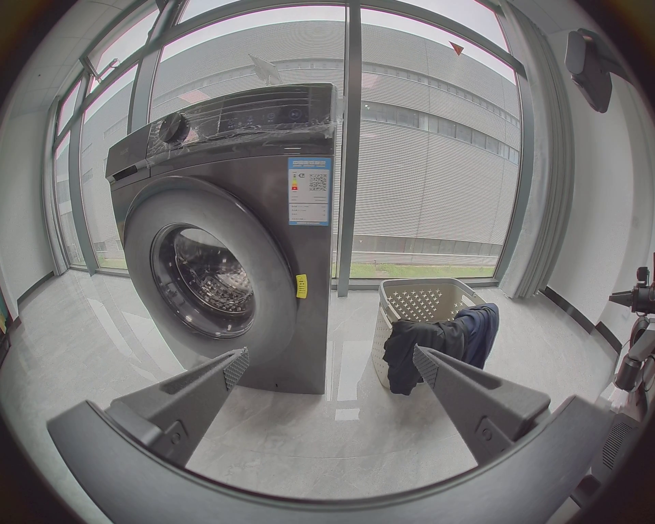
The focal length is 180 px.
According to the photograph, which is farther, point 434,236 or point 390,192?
point 434,236

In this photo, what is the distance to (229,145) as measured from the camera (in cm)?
23.0

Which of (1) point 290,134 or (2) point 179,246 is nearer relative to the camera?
(1) point 290,134

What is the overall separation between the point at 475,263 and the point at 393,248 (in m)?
0.820

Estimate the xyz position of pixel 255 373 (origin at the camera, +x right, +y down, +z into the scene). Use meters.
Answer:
(-0.229, 0.359, 0.488)

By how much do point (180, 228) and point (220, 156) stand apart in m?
0.179

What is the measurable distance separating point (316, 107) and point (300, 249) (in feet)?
0.755

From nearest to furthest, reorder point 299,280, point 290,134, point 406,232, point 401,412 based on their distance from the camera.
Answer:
point 290,134 < point 299,280 < point 401,412 < point 406,232

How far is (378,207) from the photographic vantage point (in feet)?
3.443

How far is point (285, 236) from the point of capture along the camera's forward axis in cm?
30.0

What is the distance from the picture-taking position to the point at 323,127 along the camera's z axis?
0.217m

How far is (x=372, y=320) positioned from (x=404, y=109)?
1.246 m

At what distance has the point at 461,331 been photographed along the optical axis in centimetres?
39.5

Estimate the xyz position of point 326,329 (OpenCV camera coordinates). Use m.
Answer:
(-0.001, 0.155, 0.391)

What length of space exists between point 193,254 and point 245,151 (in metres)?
0.302

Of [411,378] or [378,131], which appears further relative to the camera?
[378,131]

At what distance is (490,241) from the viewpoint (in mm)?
1148

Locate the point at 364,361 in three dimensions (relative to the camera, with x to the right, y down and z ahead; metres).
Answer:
(0.158, 0.424, 0.684)

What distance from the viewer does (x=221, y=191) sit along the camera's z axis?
23.0 cm

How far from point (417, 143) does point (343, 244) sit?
779mm

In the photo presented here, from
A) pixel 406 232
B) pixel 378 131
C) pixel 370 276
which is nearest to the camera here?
pixel 378 131

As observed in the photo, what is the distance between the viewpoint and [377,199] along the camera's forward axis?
1026mm

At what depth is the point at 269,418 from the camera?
0.452m
